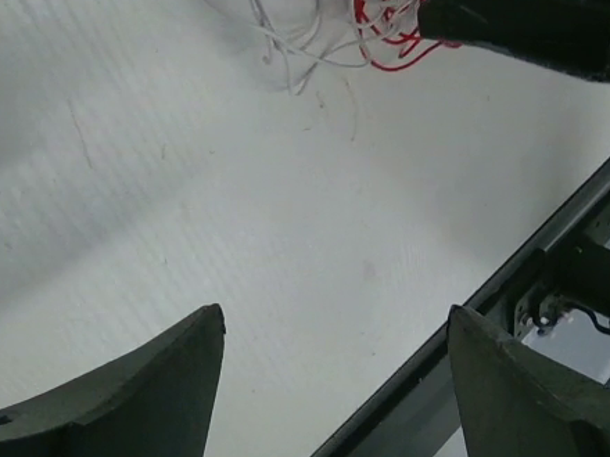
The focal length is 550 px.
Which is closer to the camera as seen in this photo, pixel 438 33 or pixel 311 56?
pixel 438 33

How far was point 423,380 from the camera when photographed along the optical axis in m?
0.433

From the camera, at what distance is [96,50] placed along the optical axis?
0.583 ft

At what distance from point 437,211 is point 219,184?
0.171 metres

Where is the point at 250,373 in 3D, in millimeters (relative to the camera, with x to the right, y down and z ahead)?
(-29, 77, 290)

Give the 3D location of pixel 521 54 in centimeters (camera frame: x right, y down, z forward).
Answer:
(7.6, -6.1, 18.8)

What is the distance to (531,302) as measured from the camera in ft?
1.656

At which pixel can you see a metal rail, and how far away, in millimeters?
(545, 231), 483 millimeters

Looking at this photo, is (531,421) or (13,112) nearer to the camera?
(531,421)

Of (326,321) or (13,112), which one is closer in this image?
(13,112)

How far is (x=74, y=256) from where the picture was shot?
0.656 ft

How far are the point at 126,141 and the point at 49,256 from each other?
48mm

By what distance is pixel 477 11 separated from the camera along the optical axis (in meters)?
0.193

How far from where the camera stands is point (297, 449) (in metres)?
0.352

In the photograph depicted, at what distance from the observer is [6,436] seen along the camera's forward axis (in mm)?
61

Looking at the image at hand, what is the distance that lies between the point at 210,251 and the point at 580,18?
6.52 inches

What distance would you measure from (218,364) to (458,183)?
0.826 feet

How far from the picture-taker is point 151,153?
0.204 m
